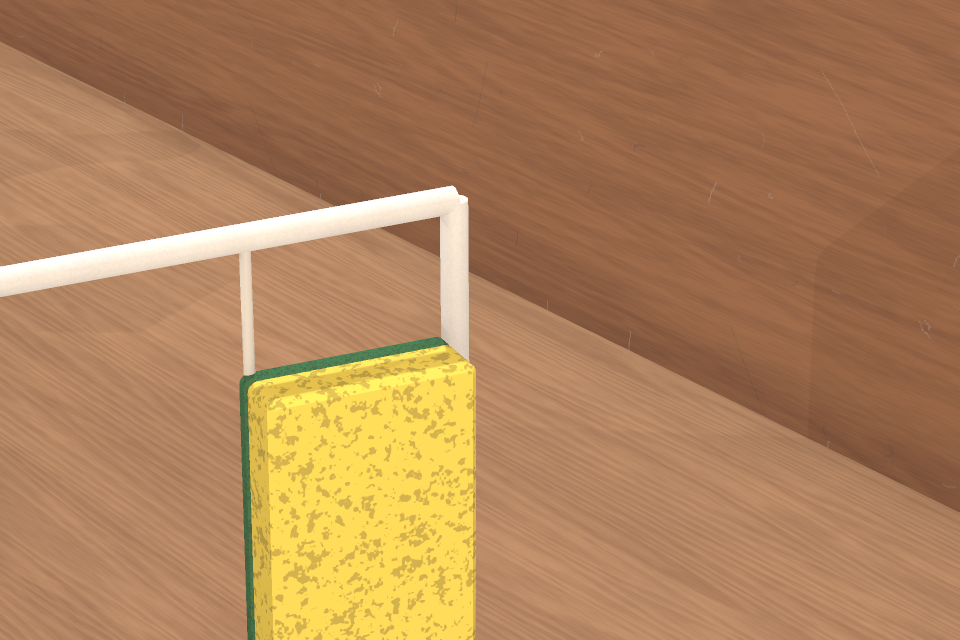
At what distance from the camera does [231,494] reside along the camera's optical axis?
1205 millimetres

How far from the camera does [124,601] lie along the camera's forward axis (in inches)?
44.30

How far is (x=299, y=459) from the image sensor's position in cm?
92.5

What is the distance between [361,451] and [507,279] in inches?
18.16

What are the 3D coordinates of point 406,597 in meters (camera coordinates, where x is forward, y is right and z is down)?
(0.962, -0.023, 0.088)

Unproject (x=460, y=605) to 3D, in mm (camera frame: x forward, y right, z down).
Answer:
(972, -6, 91)

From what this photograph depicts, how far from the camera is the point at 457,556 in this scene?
3.165 feet

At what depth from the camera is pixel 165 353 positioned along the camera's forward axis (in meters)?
1.329

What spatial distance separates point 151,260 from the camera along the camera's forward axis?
902 millimetres

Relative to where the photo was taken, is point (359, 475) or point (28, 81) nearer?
point (359, 475)

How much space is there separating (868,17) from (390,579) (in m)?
0.332

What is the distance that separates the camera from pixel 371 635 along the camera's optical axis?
96.1 centimetres

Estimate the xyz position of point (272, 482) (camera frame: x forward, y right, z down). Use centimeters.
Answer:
(92.6, -6.3, 4.9)

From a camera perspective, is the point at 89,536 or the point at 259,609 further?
the point at 89,536

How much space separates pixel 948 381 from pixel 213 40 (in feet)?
1.676

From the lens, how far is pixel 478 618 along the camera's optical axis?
3.649 ft

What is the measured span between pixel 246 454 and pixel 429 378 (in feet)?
0.202

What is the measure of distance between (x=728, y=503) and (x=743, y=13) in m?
0.195

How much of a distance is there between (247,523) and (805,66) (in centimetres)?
35.3

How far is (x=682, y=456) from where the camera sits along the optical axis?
4.048 ft

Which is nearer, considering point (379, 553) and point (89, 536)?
point (379, 553)

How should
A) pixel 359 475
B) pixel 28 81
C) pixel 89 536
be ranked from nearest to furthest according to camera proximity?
pixel 359 475 < pixel 89 536 < pixel 28 81

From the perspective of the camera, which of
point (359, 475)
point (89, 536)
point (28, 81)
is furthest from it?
point (28, 81)
